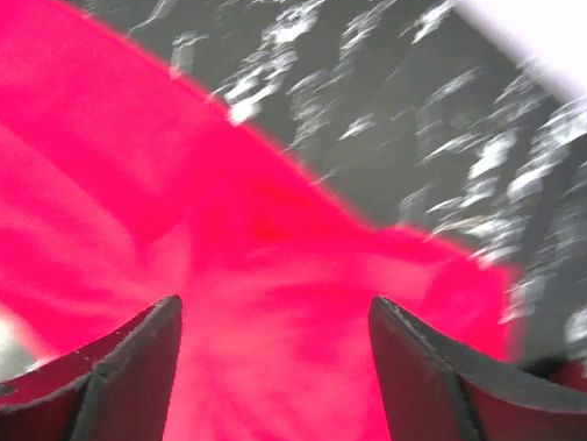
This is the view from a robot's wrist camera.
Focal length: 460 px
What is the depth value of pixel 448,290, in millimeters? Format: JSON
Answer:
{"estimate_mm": 317}
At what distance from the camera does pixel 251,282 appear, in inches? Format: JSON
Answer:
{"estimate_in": 11.5}
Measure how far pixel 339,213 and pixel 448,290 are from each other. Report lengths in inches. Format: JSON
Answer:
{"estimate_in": 3.6}
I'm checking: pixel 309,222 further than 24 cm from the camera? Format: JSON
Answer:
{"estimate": true}
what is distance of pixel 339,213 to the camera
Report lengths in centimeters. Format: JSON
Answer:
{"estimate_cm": 31.2}
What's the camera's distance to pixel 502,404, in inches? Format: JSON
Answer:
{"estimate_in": 2.6}
